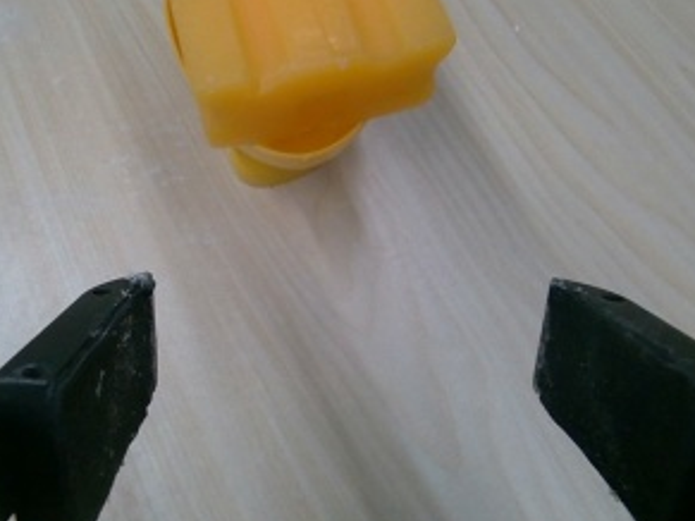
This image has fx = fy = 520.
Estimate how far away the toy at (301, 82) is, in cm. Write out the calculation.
True size: about 6.6 cm
Edge pixels: (189, 82), (433, 82)
Apparent size = 433 - 189 = 244 px
Depth = focal length * true size / apparent size = 520 * 6.6 / 244 = 14.1 cm
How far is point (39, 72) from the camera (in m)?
0.231
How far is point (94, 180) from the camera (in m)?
0.215
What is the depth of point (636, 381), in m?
0.073
